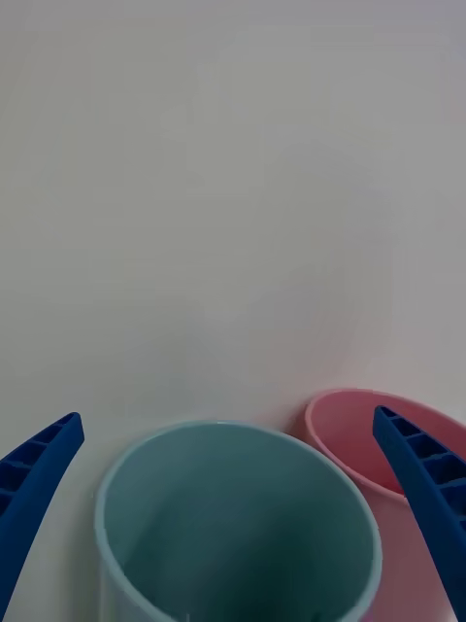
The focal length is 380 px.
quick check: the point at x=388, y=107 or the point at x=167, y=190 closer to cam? point at x=167, y=190
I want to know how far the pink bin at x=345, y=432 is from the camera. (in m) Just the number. 0.379
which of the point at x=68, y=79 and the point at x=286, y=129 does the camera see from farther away point at x=286, y=129
